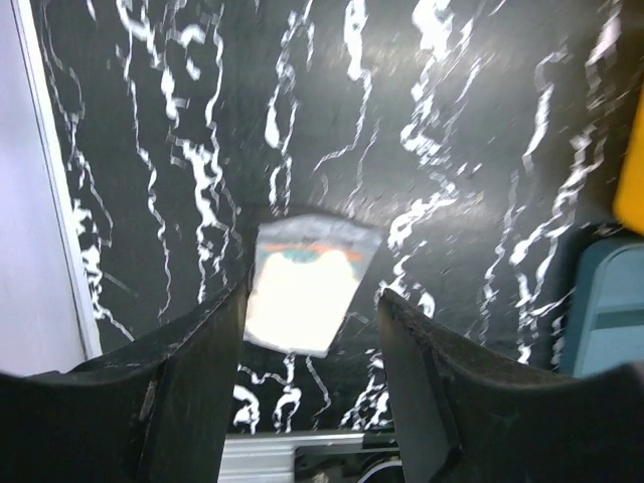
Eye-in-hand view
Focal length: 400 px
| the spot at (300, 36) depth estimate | 26.0 cm |
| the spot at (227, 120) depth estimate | 27.6 cm |
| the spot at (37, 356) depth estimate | 32.4 cm |
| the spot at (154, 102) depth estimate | 26.8 cm |
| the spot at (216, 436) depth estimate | 10.9 cm |
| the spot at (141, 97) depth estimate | 26.6 cm |
